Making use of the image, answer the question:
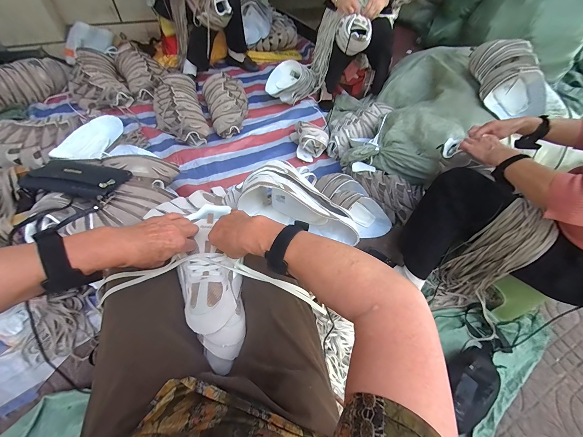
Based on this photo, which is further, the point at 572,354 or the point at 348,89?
the point at 348,89

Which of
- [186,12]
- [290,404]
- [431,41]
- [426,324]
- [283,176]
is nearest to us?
[426,324]

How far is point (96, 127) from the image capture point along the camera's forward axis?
83.3cm

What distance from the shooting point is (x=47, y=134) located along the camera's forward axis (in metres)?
1.02

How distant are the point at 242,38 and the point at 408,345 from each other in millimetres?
1836

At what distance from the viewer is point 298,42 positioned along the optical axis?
6.121 feet

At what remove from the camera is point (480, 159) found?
740 millimetres

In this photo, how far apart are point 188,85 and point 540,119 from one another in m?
1.45

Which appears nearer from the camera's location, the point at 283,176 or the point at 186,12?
the point at 283,176

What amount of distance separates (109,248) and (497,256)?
3.073ft

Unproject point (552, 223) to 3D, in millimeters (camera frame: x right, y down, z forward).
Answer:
(639, 11, 610)

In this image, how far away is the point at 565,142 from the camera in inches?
28.78

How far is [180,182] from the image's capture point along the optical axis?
1.10m

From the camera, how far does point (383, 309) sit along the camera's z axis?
235 mm

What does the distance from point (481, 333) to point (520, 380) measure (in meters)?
0.16

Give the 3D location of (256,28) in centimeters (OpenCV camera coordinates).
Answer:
(-23.6, -129.3, 169.3)

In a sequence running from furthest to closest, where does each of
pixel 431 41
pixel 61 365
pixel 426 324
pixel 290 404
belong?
pixel 431 41
pixel 61 365
pixel 290 404
pixel 426 324

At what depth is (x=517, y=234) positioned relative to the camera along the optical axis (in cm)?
67.2

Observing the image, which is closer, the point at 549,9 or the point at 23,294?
the point at 23,294

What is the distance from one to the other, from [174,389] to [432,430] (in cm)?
36.9

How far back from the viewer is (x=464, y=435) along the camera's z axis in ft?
2.27

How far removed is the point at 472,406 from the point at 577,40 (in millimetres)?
1996

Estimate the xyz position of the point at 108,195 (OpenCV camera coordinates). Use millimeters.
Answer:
(-464, -59, 633)
